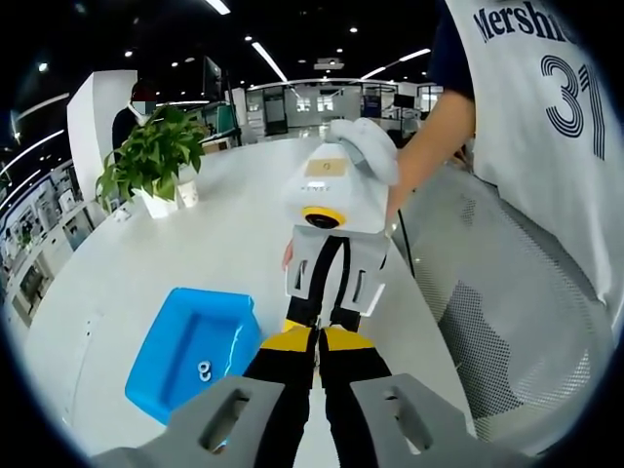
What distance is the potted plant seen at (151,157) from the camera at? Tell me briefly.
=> The distance from the camera to the potted plant seen at (151,157) is 35.5 centimetres.
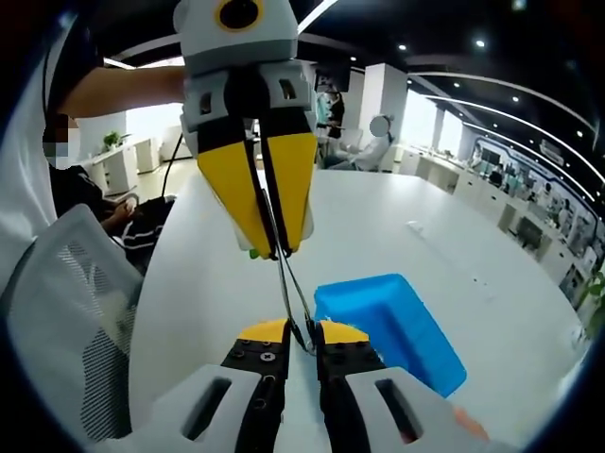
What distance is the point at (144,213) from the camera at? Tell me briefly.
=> The distance from the camera to the point at (144,213) is 70.8 centimetres.
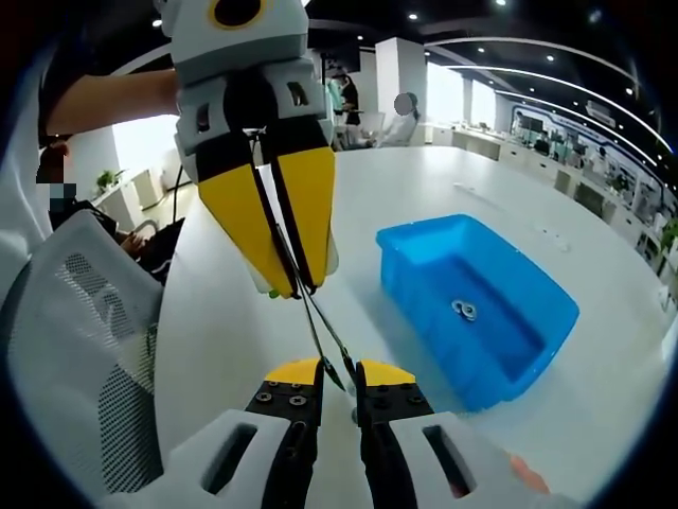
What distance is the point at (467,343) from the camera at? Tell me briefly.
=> The distance from the camera to the point at (467,343) is 11.0 centimetres.
